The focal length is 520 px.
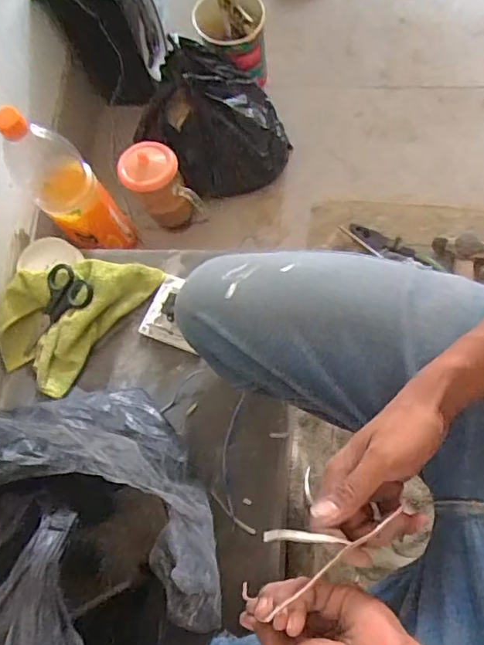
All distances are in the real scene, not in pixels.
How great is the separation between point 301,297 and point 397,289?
0.289 ft

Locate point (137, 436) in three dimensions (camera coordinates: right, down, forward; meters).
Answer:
(-0.102, 0.122, 0.553)

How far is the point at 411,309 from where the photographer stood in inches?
17.31

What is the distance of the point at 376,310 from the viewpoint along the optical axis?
1.480 ft

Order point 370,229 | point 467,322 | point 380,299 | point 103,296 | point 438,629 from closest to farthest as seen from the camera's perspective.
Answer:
point 438,629 < point 467,322 < point 380,299 < point 103,296 < point 370,229

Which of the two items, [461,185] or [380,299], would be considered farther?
[461,185]

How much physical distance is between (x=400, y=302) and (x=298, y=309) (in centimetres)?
9.4

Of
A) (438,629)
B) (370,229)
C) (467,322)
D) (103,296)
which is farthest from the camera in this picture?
(370,229)

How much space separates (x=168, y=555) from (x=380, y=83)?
34.10 inches

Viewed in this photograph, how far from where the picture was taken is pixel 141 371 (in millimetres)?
683

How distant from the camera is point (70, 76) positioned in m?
0.898

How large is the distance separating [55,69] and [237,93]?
0.267 metres

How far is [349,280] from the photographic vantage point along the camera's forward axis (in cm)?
47.4

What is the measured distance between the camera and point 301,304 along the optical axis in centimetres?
48.2

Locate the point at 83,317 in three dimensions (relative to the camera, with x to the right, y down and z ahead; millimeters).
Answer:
(-187, 2, 700)

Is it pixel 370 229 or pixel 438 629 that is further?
pixel 370 229

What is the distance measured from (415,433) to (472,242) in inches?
19.47

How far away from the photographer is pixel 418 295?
1.461 feet

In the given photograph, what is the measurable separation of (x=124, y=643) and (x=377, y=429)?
13.26 inches

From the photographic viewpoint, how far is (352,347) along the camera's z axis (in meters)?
0.458

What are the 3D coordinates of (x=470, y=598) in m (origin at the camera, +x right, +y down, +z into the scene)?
(0.173, 0.211, 0.349)

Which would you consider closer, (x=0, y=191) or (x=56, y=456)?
(x=56, y=456)

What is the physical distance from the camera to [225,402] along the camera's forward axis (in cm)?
67.1
